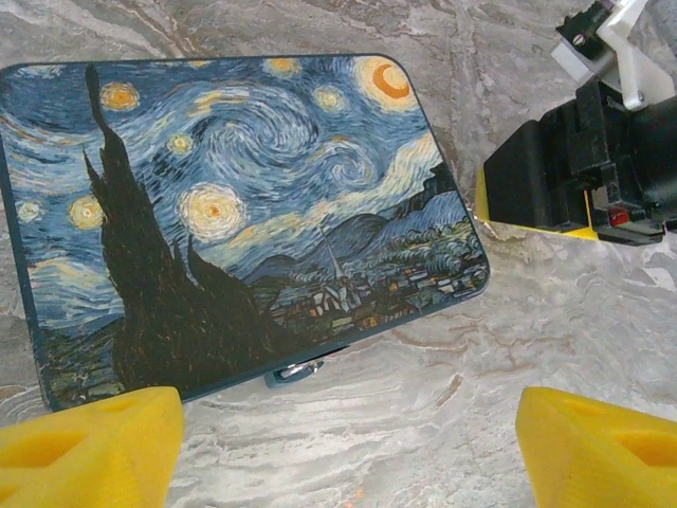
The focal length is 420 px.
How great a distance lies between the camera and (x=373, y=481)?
213 mm

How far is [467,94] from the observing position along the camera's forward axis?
1.098 feet

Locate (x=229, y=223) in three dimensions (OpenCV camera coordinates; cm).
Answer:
(-4.2, -1.1, 15.2)

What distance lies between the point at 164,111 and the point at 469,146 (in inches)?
9.09

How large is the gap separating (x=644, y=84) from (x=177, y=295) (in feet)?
0.797

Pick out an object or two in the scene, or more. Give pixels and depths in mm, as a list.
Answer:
- box (233,212): 154 mm

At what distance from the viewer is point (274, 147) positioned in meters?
0.169

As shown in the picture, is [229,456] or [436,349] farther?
[436,349]

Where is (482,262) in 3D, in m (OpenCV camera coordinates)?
(0.063, 0.004, 0.189)

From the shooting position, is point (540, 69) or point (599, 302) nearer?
point (599, 302)

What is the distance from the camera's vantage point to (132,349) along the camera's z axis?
0.128 m

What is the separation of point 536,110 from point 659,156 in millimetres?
194

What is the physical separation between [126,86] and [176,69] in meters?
0.021

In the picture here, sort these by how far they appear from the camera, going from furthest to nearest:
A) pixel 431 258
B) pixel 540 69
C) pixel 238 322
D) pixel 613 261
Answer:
pixel 540 69, pixel 613 261, pixel 431 258, pixel 238 322

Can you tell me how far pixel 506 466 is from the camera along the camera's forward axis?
24.2 cm

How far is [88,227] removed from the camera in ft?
0.442

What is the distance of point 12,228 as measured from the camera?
0.128 metres

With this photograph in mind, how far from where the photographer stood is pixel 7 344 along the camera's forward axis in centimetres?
17.8
